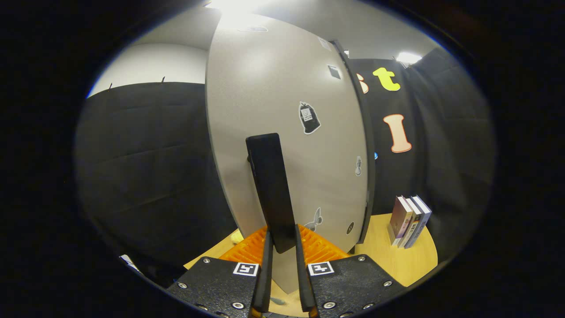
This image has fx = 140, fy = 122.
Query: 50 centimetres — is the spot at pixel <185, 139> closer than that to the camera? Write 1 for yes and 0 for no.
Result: 0
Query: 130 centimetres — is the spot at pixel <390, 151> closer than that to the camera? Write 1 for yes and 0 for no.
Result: 1
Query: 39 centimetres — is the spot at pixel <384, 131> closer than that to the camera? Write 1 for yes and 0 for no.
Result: 0
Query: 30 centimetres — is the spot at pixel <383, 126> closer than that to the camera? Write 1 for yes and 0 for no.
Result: 0
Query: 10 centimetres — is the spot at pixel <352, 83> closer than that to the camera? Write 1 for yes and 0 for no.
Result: 0
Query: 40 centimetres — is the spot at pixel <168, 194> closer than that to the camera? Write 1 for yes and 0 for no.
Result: 0
